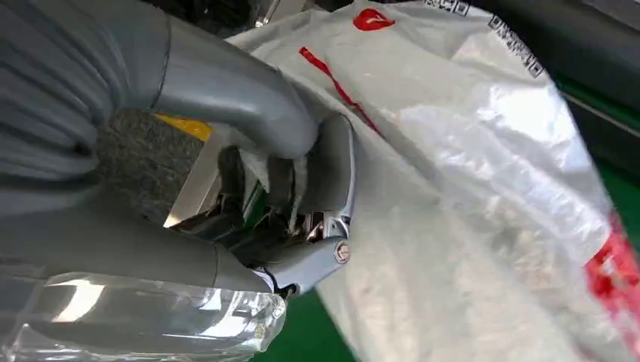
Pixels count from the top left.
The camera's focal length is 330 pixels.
> From where this photo was taken, how far away is the surface at <604, 90>? [inches]
5.8
> What distance is the surface at <556, 73> from the camera at? [inches]
6.0
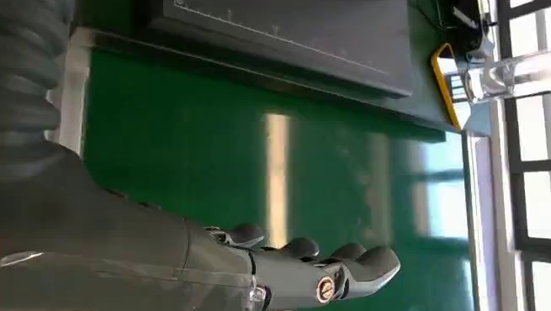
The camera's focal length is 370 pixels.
> From where this photo was taken, how far away is the surface at <226, 50>? [inches]
13.0
> What distance is the surface at <423, 60> from the camera at? [inches]
24.1
